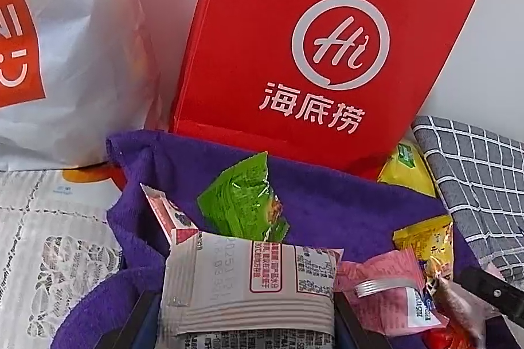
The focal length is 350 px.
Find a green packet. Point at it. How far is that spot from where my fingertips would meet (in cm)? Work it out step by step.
Where the fingertips would meet: pixel (242, 301), depth ≈ 13.1 cm
Green packet: pixel (241, 203), depth ≈ 24.5 cm
Ahead = object depth - fingertip depth = 24.5 - 13.1 = 11.4 cm
Right of the fingertips ≈ -0.1 cm
Down from the fingertips ≈ -3.9 cm
Distance = sqrt(ahead^2 + right^2 + down^2) = sqrt(11.4^2 + (-0.1)^2 + (-3.9)^2) = 12.0 cm
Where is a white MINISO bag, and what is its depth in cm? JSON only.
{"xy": [8, 16], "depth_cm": 16.2}
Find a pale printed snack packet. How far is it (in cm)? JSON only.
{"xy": [397, 312], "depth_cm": 21.1}
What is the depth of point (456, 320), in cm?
23.7
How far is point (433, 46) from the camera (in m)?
0.259
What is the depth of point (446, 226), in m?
0.279
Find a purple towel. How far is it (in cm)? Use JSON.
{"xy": [329, 208], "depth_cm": 33.9}
